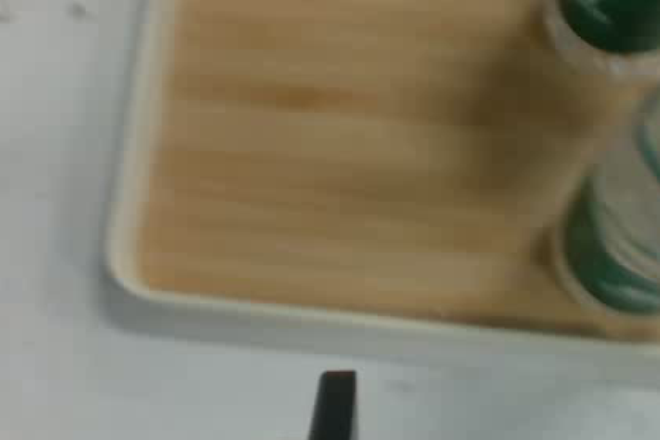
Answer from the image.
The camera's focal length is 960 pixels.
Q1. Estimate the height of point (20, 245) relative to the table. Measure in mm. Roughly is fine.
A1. 0 millimetres

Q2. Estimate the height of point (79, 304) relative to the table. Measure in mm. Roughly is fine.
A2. 0 millimetres

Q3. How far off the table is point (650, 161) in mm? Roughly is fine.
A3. 113 millimetres

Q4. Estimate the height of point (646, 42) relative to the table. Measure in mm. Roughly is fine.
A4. 36 millimetres

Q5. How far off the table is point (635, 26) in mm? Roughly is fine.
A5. 48 millimetres

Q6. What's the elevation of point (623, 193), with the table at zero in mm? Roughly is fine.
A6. 94 millimetres

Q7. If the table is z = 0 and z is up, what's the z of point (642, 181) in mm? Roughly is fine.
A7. 106 millimetres

